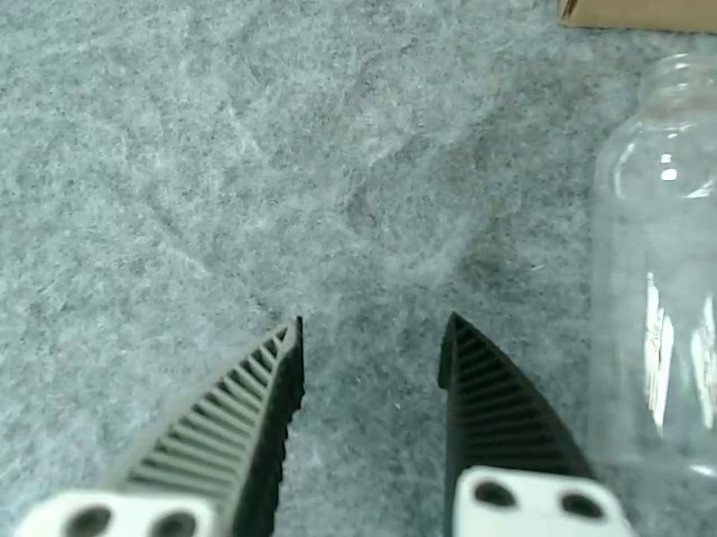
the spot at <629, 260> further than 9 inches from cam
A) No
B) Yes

A)

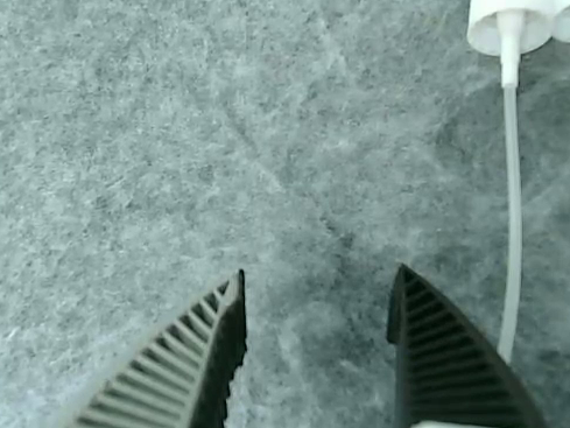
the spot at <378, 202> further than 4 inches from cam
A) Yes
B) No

A)

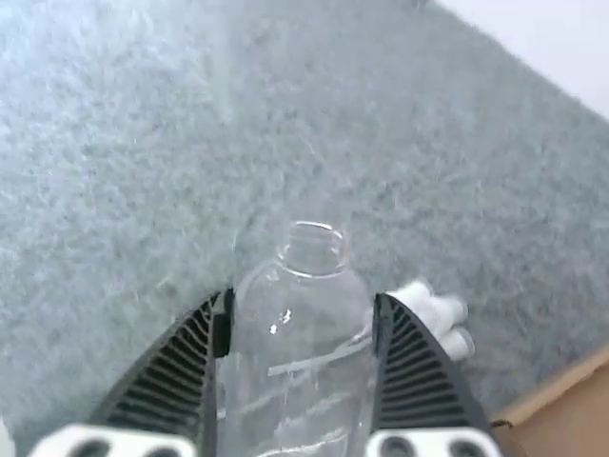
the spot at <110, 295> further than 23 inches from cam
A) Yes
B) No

B)

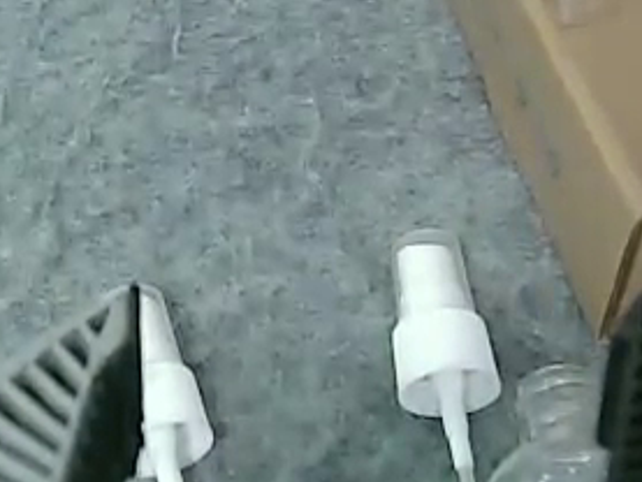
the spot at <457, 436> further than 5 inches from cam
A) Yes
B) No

A)

